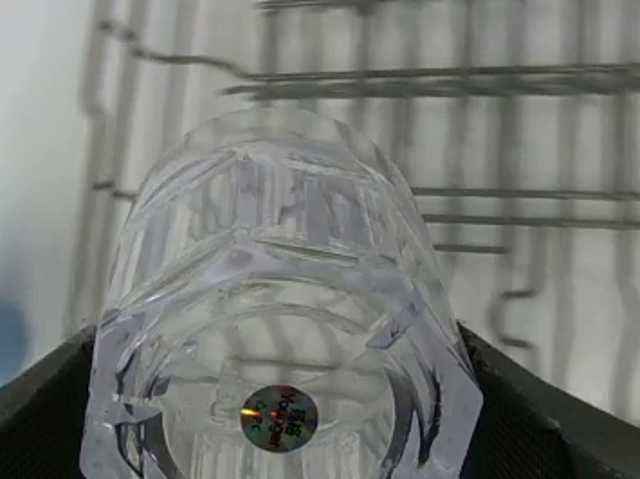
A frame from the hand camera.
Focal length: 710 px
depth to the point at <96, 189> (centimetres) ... 45.3
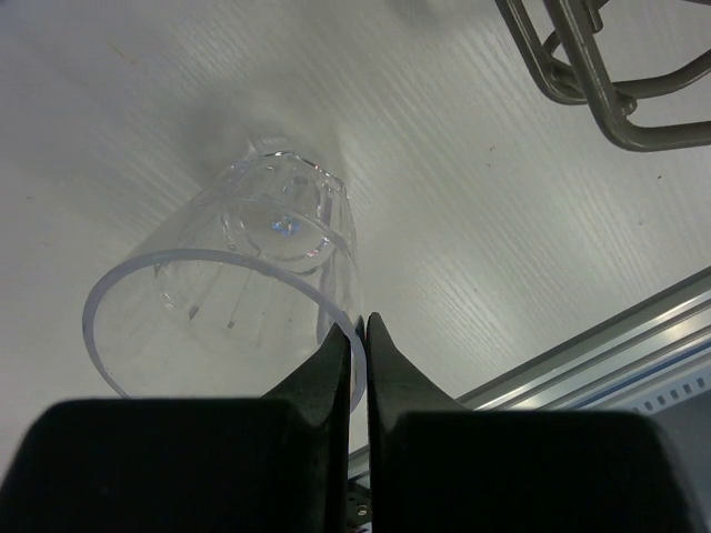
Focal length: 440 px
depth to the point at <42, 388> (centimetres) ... 28.1
